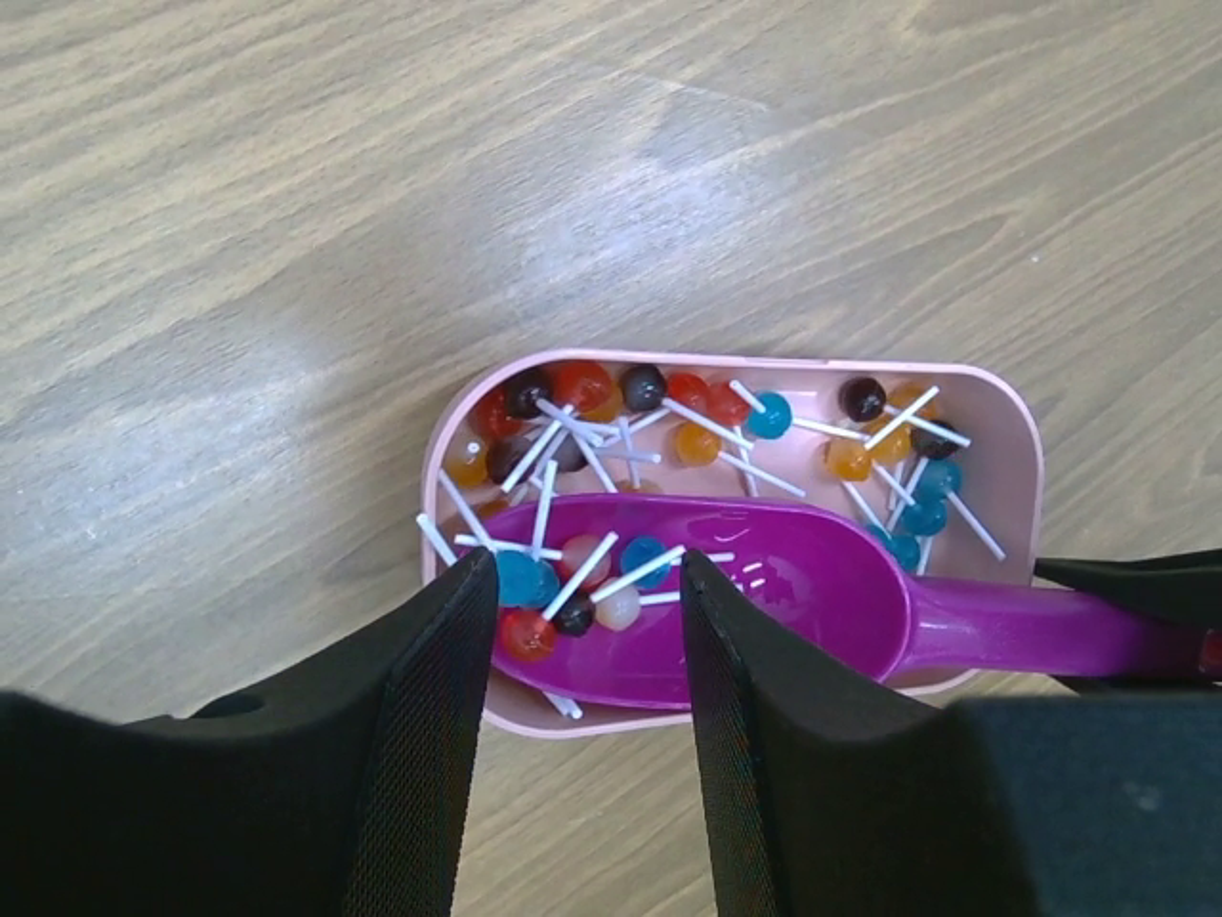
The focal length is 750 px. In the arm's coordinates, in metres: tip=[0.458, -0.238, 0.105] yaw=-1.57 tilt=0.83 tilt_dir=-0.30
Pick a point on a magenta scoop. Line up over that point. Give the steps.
Magenta scoop: at (812, 572)
Going straight down, the gripper lands at: (534, 523)
Offset right in the image ≈ 0.076 m
Offset up in the image ≈ -0.016 m
Image right, in the arm's axes = (cos(yaw), sin(yaw)) = (cos(-1.57), sin(-1.57)) = (0.001, -1.000)
Image up, in the arm's axes = (-sin(yaw), cos(yaw)) = (1.000, 0.001)
Move = offset right × image right + offset up × image up = 0.076 × (0.001, -1.000) + (-0.016) × (1.000, 0.001) = (-0.016, -0.076) m
Target = tip + move = (0.458, -0.238) + (-0.016, -0.076) = (0.442, -0.314) m
Distance to move = √((-0.016)² + (-0.076)²) = 0.078 m
Lined up already (within 0.02 m)? 0.078 ≥ 0.02, so no
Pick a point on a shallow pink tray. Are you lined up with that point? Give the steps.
Shallow pink tray: at (1003, 463)
Going straight down, the gripper lands at: (534, 523)
Offset right in the image ≈ 0.157 m
Offset up in the image ≈ 0.011 m
Image right, in the arm's axes = (cos(yaw), sin(yaw)) = (cos(-1.57), sin(-1.57)) = (0.001, -1.000)
Image up, in the arm's axes = (-sin(yaw), cos(yaw)) = (1.000, 0.001)
Move = offset right × image right + offset up × image up = 0.157 × (0.001, -1.000) + 0.011 × (1.000, 0.001) = (0.011, -0.157) m
Target = tip + move = (0.458, -0.238) + (0.011, -0.157) = (0.469, -0.395) m
Distance to move = √(0.011² + (-0.157)²) = 0.157 m
Lined up (within 0.02 m)? 0.157 ≥ 0.02, so no
